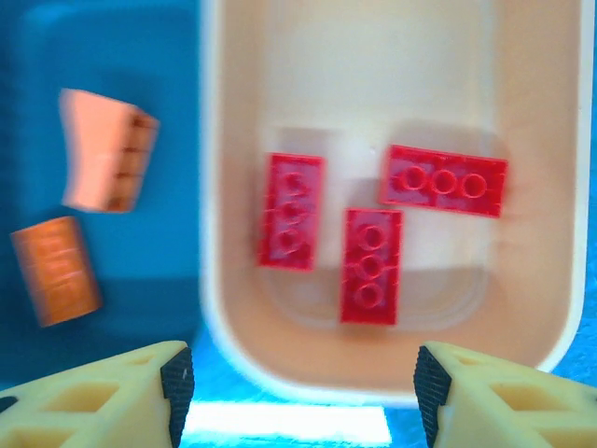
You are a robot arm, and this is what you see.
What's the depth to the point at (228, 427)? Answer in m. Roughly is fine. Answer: 0.24
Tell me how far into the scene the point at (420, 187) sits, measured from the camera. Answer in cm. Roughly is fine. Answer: 20
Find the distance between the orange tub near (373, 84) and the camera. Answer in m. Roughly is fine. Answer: 0.22
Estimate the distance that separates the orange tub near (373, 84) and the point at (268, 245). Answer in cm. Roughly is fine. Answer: 11
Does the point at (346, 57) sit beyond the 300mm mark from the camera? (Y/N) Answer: N
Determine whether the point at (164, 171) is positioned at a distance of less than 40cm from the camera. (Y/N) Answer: Y
